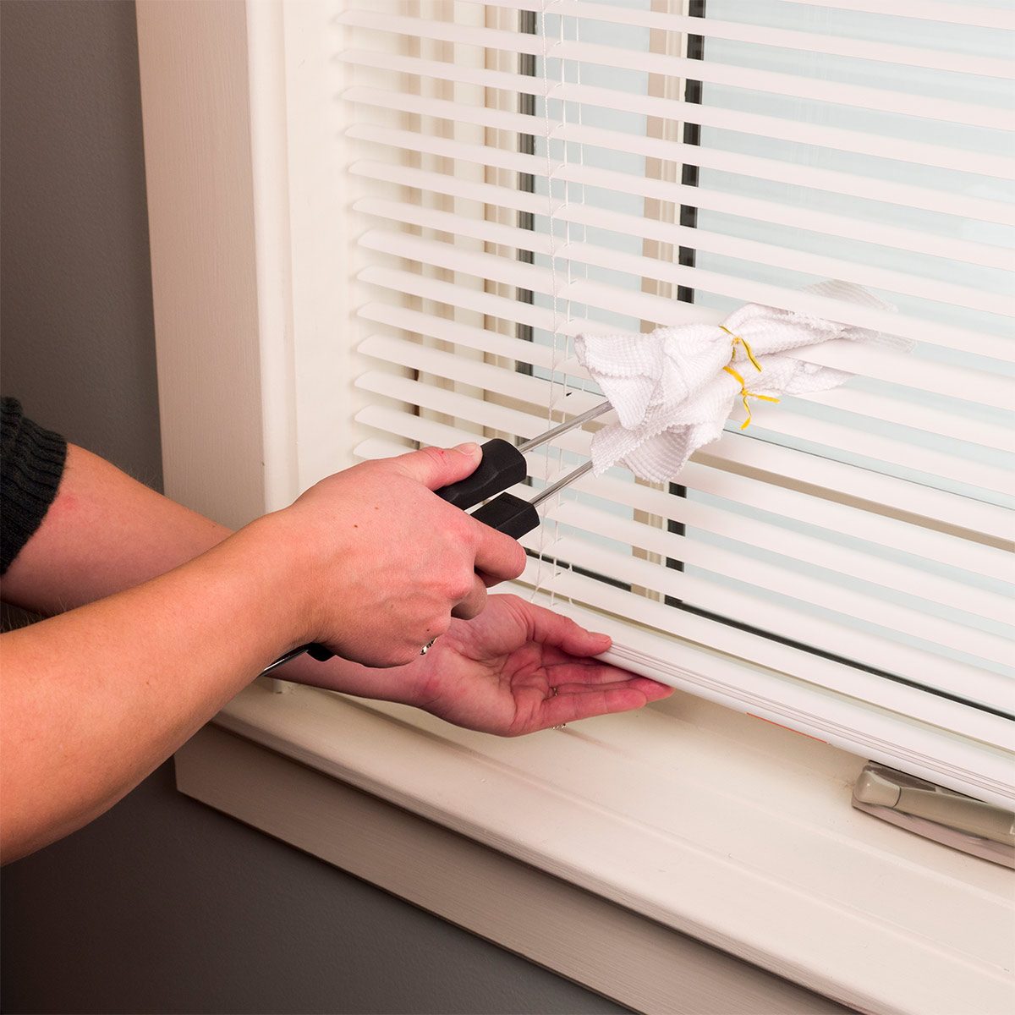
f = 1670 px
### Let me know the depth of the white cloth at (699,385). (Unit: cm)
85.9 centimeters

